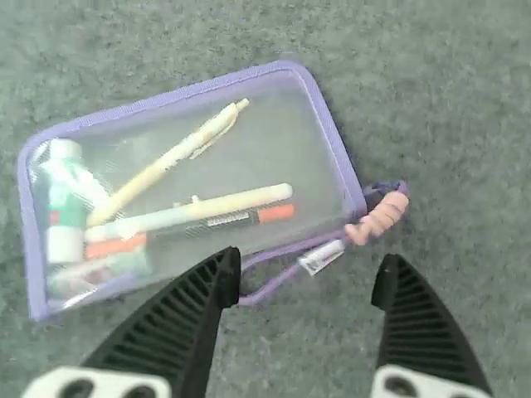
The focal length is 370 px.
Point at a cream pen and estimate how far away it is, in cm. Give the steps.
Location: (166, 162)
Edge pixels: (86, 225), (248, 103)
Span in the image = sqrt((248 - 86)^2 + (225 - 103)^2) = 203 px
Real span ≈ 14.2 cm
Distance = focal length * real span / span in the image = 370 * 14.2 / 203 = 25.9 cm
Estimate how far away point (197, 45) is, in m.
0.290
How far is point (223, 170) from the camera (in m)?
0.269
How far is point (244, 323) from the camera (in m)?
0.250
